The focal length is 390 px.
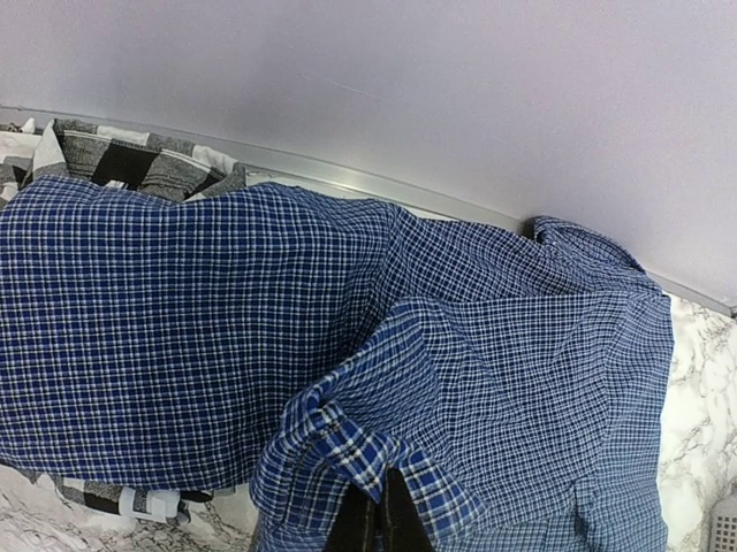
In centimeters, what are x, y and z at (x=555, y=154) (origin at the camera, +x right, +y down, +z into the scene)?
(15.0, -10.8, 28.9)

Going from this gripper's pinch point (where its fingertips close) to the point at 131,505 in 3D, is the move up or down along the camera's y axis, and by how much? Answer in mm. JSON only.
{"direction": "down", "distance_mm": 63}

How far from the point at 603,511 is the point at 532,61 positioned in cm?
37.0

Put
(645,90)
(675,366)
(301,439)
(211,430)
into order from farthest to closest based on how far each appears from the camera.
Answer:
(675,366) > (645,90) > (211,430) > (301,439)

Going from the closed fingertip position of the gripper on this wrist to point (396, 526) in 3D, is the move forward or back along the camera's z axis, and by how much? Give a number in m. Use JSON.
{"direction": "back", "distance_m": 0.028}

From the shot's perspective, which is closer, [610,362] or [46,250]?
[46,250]

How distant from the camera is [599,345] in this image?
32.2 centimetres

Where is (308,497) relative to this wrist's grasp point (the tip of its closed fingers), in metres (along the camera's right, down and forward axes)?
(-0.021, 0.012, 0.011)

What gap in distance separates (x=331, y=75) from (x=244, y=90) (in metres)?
0.07

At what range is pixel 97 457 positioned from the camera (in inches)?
5.87

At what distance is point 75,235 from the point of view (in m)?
0.14

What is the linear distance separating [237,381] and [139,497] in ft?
0.28

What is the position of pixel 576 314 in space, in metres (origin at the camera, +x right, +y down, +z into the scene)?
(0.177, 0.027, 0.312)

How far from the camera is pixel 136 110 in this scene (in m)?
0.28

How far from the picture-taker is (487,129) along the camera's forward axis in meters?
0.28

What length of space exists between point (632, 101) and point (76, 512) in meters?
0.48

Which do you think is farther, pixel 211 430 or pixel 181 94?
pixel 181 94

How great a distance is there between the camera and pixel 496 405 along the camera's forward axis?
277 mm

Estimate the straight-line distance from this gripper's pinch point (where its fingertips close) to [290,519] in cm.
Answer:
3.8

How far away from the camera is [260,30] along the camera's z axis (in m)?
0.21

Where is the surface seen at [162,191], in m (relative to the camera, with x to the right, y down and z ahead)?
(-0.127, -0.055, 0.204)

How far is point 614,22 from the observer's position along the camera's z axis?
167mm

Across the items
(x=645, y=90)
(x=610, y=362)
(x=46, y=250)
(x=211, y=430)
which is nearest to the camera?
(x=46, y=250)

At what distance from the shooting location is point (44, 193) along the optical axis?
0.14 metres

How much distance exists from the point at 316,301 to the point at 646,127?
11.01 inches

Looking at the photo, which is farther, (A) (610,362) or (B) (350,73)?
(A) (610,362)

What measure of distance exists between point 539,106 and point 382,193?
159 millimetres
